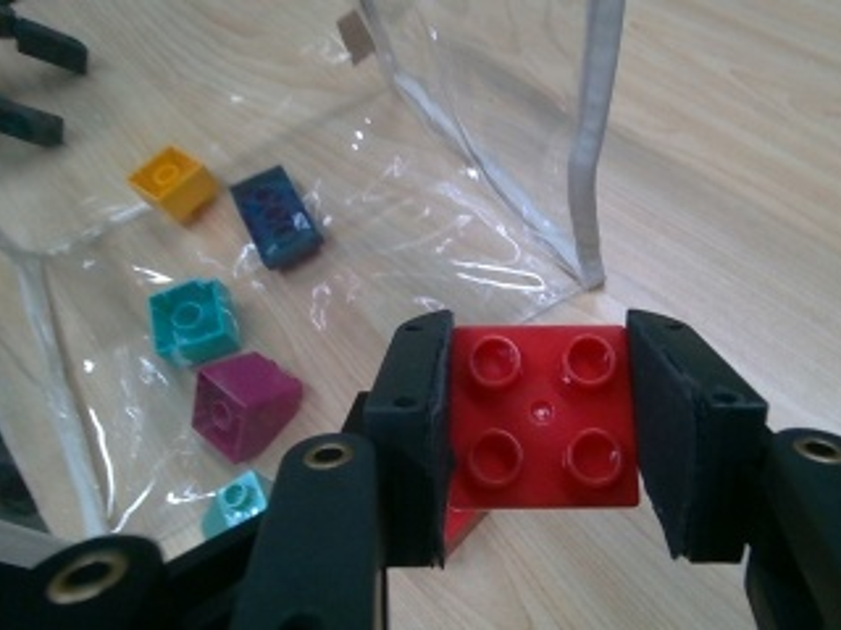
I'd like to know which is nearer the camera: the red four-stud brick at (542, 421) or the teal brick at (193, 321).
the red four-stud brick
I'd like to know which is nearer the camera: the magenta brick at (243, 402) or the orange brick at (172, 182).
the magenta brick
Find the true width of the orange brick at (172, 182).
39 millimetres
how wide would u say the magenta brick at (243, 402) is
40 millimetres
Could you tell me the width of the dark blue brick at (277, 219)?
31 millimetres
